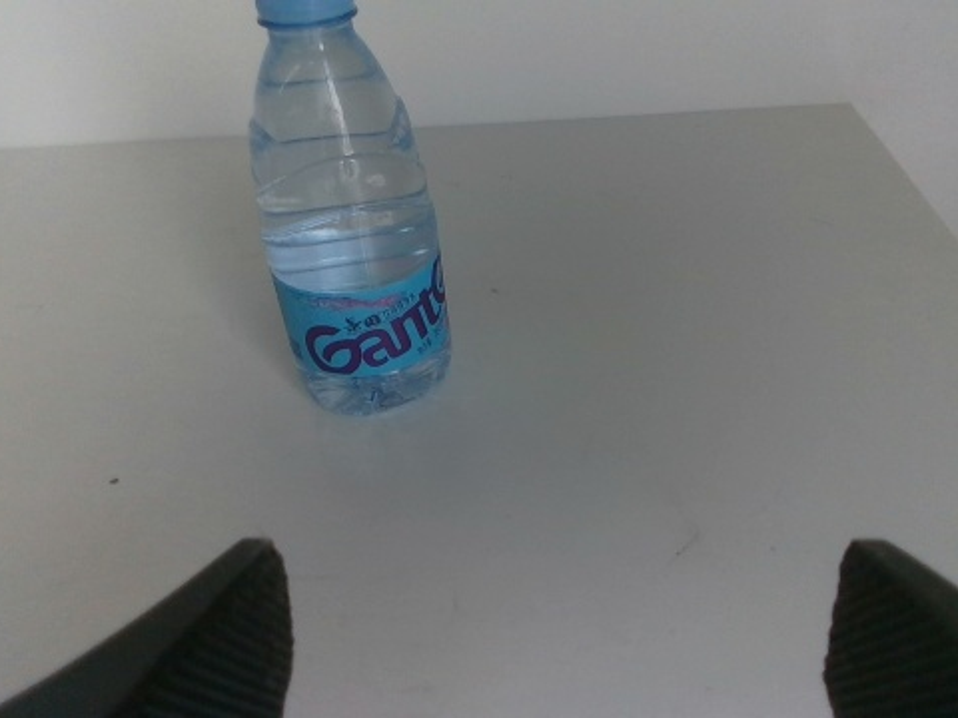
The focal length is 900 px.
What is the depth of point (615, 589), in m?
0.285
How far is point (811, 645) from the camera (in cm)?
26.3
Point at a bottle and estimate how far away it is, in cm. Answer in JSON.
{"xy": [340, 176], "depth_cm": 31.5}
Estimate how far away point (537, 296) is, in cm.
43.8
